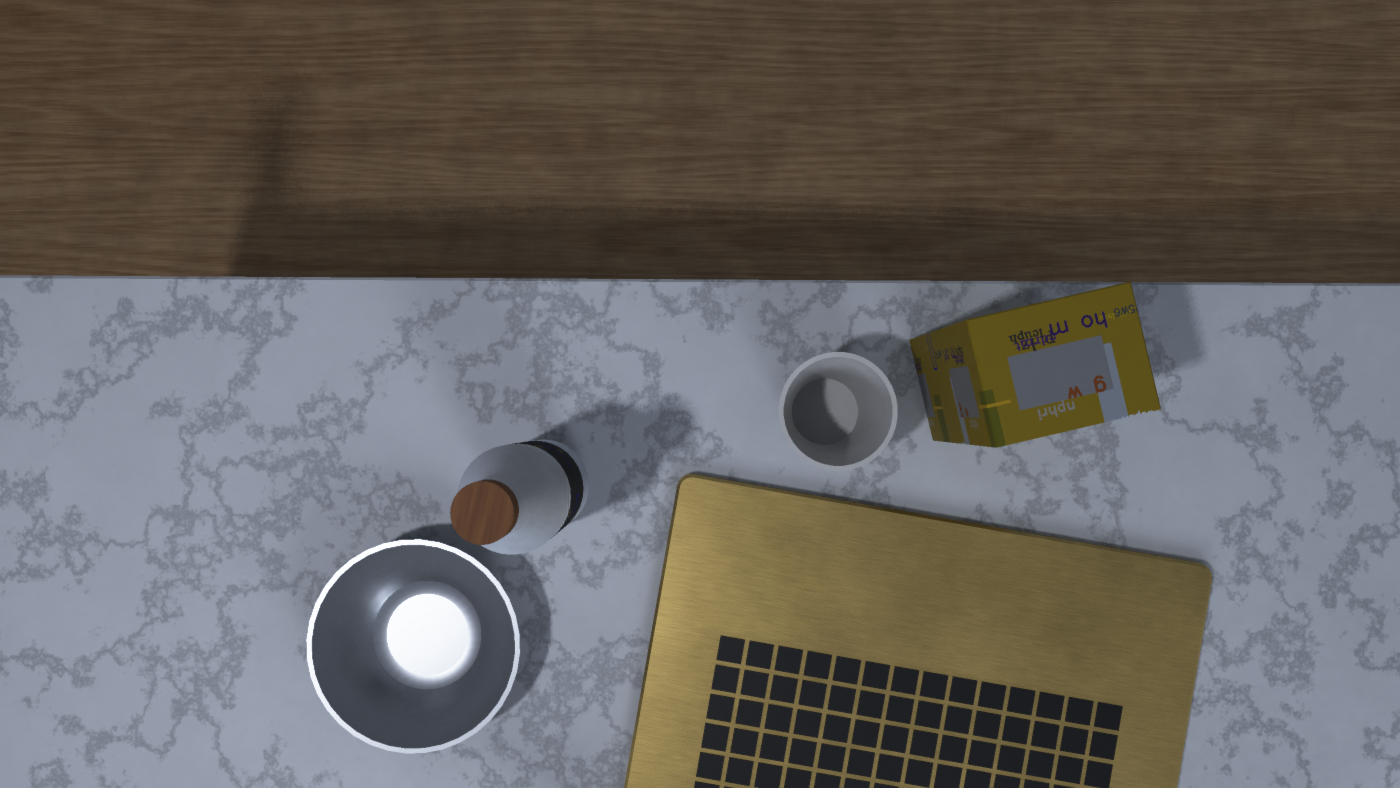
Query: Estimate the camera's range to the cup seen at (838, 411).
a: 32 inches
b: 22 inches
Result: a
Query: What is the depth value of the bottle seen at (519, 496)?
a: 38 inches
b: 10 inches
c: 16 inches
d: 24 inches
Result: d
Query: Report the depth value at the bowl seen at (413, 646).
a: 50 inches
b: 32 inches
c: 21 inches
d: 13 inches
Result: b
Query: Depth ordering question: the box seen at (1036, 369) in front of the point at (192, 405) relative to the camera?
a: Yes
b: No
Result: a
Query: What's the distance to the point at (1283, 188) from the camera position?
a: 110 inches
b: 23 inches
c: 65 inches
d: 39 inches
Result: c
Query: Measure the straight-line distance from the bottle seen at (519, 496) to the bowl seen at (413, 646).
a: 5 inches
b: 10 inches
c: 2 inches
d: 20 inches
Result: b
